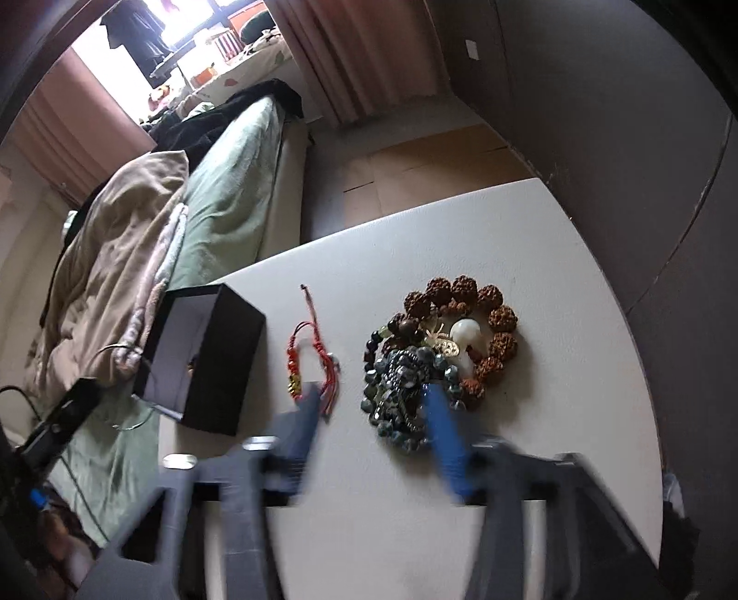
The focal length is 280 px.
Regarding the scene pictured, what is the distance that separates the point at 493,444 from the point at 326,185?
1.200 metres

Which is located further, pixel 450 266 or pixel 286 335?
pixel 286 335

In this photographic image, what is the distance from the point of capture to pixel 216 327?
194 mm

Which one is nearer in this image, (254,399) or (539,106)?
(254,399)

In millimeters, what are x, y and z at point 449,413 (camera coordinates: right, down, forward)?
(28, 34, 95)

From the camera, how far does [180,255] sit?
40.0cm

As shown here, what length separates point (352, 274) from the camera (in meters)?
0.238

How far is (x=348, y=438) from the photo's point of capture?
0.179m

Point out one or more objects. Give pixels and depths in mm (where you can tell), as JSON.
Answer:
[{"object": "dark bead bracelet", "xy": [401, 392]}, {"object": "red cord bracelet", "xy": [318, 360]}, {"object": "white table", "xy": [530, 415], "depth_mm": 145}]

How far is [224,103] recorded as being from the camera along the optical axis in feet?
2.629

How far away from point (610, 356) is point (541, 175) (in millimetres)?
875

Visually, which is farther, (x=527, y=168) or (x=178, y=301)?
(x=527, y=168)

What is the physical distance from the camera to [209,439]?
0.695ft

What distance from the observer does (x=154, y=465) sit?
224mm

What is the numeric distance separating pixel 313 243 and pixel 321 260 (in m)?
0.027

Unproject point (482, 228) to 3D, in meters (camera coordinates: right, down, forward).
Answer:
(0.089, -0.073, 0.212)

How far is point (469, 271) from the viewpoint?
0.201 m

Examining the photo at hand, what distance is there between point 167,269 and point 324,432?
0.386 metres
